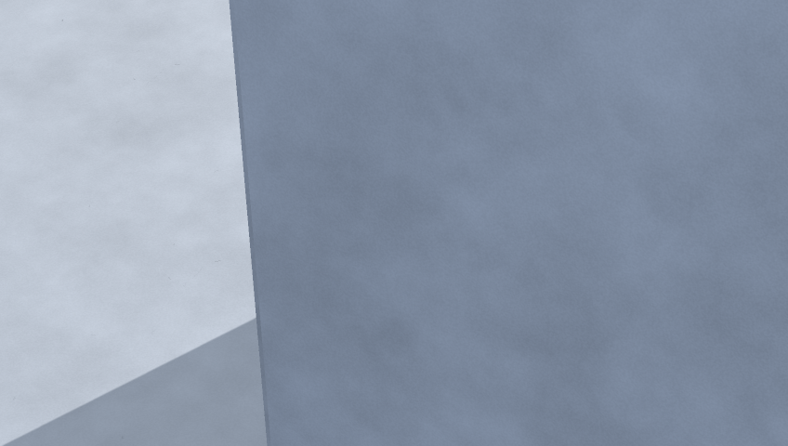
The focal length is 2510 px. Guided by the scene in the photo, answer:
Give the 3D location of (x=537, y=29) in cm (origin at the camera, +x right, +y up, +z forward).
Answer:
(4.5, 6.0, 77.9)

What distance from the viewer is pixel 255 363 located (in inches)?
42.36

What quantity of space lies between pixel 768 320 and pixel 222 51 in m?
0.53

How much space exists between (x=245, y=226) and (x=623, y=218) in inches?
14.80

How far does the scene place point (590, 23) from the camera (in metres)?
0.77

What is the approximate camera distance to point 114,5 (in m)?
1.31

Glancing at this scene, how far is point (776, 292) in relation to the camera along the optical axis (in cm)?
78.9

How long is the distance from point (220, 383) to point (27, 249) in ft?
0.44

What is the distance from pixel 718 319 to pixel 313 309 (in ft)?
0.54

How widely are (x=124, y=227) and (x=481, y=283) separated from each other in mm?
339

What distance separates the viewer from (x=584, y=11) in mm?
765

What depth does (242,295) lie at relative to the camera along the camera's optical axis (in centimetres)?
111.3

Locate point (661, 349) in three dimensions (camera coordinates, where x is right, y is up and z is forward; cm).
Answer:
(8.8, -4.2, 82.9)

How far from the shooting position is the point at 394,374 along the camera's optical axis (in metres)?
0.90

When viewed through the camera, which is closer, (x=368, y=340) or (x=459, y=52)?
(x=459, y=52)

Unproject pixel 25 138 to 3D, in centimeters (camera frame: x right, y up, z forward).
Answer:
(-17.8, 4.1, 121.3)

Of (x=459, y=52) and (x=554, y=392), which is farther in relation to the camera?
(x=554, y=392)

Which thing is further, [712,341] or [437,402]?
[437,402]

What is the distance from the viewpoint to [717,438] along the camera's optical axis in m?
0.84

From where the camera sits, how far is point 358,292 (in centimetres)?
88.8

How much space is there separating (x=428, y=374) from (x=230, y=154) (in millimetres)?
329
